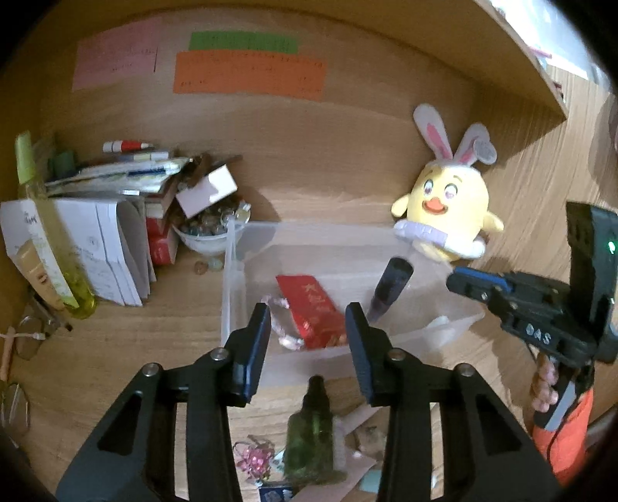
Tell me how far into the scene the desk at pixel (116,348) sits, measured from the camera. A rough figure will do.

About 17 cm

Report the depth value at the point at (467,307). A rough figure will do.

About 22 cm

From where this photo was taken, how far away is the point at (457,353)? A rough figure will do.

About 24 cm

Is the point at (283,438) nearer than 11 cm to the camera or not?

No

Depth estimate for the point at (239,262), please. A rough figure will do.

About 28 cm

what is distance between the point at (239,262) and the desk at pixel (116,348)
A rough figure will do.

About 18 cm

